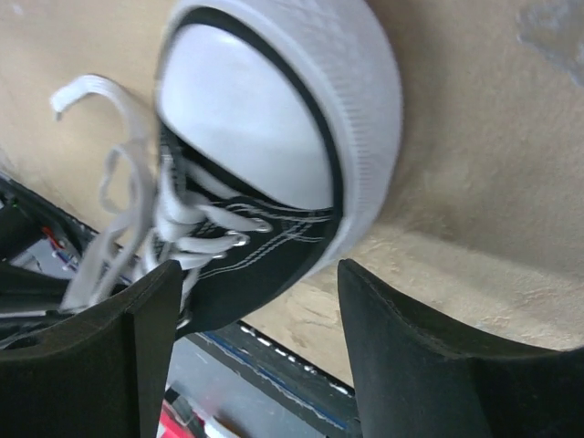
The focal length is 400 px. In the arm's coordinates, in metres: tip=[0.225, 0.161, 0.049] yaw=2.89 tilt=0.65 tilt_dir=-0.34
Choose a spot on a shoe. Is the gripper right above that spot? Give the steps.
Shoe: at (280, 100)
Going straight down, the gripper lands at: (277, 246)
Error right in the picture ≈ 0.004 m
Error up in the picture ≈ 0.068 m
Picture right, in the arm's axes = (cos(yaw), sin(yaw)) = (cos(2.89), sin(2.89)) = (-0.969, 0.249)
Picture up, in the arm's axes = (-sin(yaw), cos(yaw)) = (-0.249, -0.969)
Move = error right * picture right + error up * picture up = 0.004 * (-0.969, 0.249) + 0.068 * (-0.249, -0.969) = (-0.021, -0.065) m
New position = tip + move = (0.225, 0.161) + (-0.021, -0.065) = (0.204, 0.096) m
Length of the move = sqrt((-0.021)^2 + (-0.065)^2) = 0.068 m
Lined up (within 0.02 m)? 0.068 >= 0.02, so no
